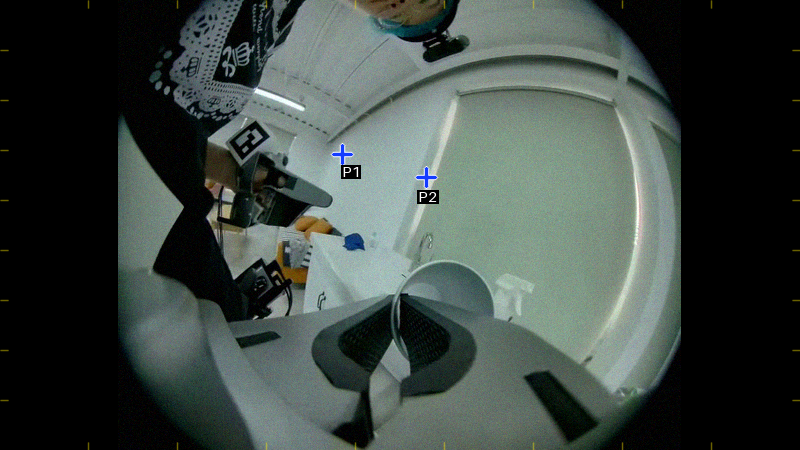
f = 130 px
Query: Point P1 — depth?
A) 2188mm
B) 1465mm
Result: A
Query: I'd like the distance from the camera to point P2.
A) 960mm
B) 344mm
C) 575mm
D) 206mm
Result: A
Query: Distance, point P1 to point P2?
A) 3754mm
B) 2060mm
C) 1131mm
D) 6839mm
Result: B
